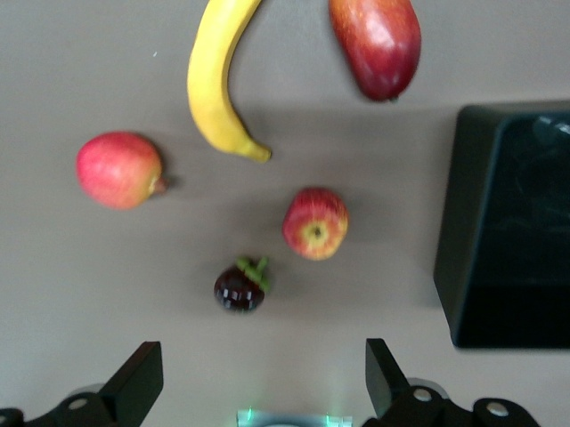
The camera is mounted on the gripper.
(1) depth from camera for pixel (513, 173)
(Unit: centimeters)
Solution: Roughly 36.7 centimeters
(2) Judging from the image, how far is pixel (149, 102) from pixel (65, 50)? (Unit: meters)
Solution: Roughly 0.091 meters
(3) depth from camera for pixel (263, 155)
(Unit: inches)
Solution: Roughly 14.3 inches
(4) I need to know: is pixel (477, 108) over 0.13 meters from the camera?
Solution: Yes
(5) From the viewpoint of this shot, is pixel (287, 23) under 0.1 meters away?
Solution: No
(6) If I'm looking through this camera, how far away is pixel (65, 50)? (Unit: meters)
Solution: Roughly 0.338 meters
